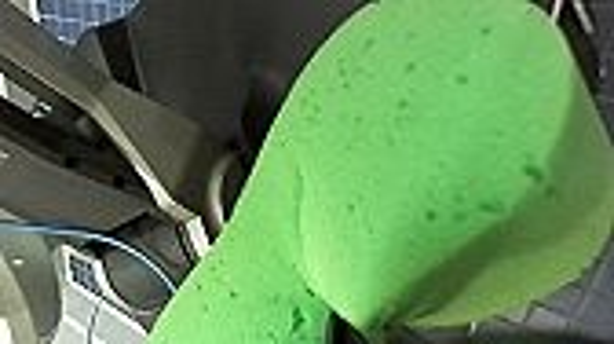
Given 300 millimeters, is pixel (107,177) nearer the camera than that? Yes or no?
yes
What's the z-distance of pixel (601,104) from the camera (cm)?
39 centimeters
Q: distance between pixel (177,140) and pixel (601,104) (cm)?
50 centimeters
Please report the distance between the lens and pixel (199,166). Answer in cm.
23 centimeters
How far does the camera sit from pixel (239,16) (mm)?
294 millimeters
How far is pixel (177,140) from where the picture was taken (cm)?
23 centimeters
